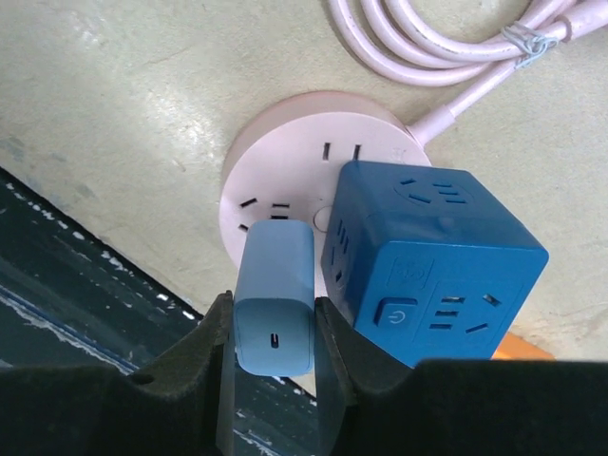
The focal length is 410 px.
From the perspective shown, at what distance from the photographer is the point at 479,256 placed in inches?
5.20

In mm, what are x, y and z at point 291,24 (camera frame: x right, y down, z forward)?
(-6, -84, 170)

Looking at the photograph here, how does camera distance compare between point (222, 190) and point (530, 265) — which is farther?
point (222, 190)

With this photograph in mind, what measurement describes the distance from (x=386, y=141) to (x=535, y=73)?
3.24 inches

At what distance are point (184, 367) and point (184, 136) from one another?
0.135m

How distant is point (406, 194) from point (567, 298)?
0.194 metres

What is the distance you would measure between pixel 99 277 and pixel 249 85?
0.446 ft

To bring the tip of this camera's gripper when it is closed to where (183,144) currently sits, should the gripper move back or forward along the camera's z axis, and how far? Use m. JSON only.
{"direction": "forward", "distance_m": 0.045}

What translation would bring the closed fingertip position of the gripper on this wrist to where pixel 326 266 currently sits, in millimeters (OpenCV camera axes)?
(19, -11, 42)

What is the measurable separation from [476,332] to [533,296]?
14.9 cm

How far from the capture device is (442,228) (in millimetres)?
135

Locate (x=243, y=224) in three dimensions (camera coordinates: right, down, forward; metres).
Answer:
(-0.028, -0.001, 0.186)

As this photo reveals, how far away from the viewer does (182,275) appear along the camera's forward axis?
9.22 inches

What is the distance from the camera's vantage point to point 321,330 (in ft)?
0.360

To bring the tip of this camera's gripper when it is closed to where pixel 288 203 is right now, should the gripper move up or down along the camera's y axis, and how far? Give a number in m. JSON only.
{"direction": "up", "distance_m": 0.039}

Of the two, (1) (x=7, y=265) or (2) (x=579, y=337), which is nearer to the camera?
(1) (x=7, y=265)

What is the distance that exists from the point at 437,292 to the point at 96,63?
16.3 centimetres

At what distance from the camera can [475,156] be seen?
212 millimetres

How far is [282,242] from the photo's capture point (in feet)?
0.516

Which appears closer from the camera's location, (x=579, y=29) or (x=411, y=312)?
(x=411, y=312)

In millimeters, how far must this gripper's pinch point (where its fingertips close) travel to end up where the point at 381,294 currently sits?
37

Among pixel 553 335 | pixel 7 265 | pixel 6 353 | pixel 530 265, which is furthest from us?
pixel 553 335

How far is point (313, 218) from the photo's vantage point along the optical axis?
0.188 meters

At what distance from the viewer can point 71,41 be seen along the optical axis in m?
0.163

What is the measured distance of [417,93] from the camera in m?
0.191

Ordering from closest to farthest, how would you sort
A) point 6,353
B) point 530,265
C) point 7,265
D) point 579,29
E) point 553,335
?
point 530,265 → point 579,29 → point 7,265 → point 6,353 → point 553,335

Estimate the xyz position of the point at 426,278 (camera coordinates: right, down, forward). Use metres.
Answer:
(0.039, 0.016, 0.135)
